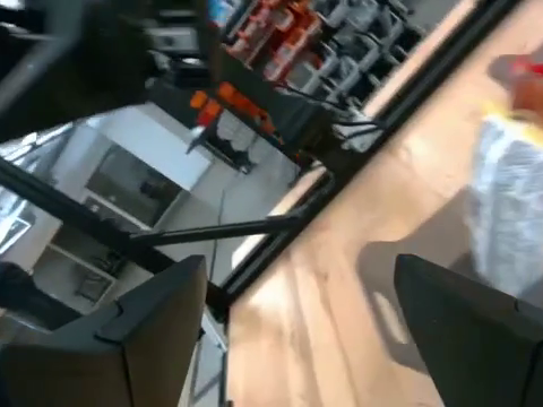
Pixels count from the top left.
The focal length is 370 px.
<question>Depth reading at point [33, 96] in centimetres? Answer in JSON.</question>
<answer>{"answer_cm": 15.6}</answer>
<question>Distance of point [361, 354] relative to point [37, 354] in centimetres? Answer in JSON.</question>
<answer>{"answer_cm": 39.1}</answer>
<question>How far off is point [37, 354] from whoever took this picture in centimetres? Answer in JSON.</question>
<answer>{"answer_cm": 4.0}</answer>
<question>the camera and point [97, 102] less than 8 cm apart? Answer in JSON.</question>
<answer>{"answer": false}</answer>
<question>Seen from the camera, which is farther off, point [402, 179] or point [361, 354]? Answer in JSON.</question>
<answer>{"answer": "point [402, 179]"}</answer>
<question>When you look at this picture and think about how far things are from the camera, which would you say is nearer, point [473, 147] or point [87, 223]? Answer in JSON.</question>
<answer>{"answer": "point [473, 147]"}</answer>
